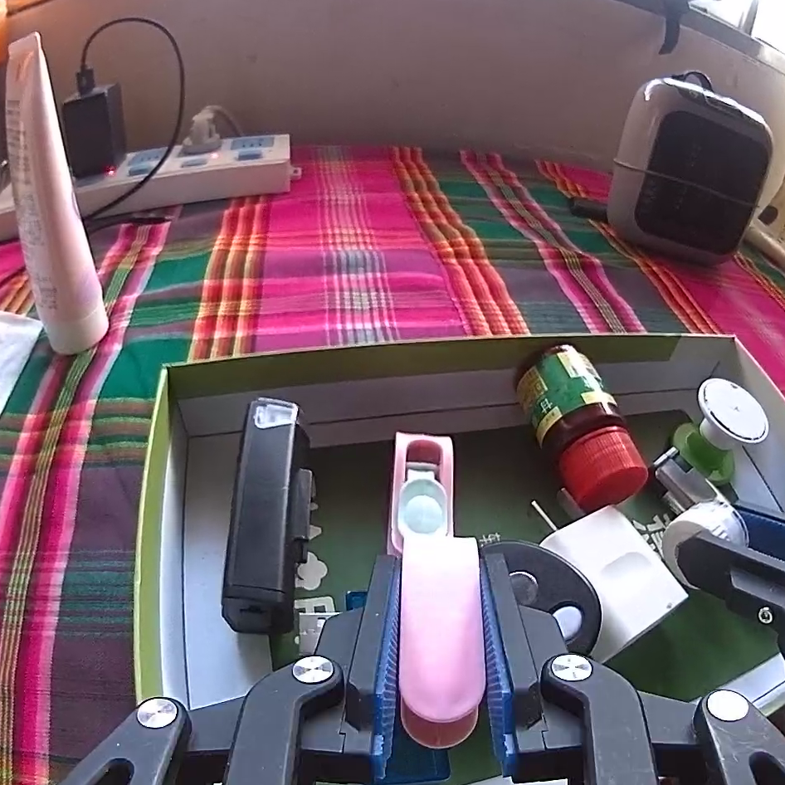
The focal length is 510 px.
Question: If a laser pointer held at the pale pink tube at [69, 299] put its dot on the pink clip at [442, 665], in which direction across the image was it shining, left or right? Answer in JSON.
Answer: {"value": "right"}

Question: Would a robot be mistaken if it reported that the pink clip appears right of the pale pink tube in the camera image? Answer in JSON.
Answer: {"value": "no"}

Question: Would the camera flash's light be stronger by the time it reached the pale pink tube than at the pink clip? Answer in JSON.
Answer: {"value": "no"}

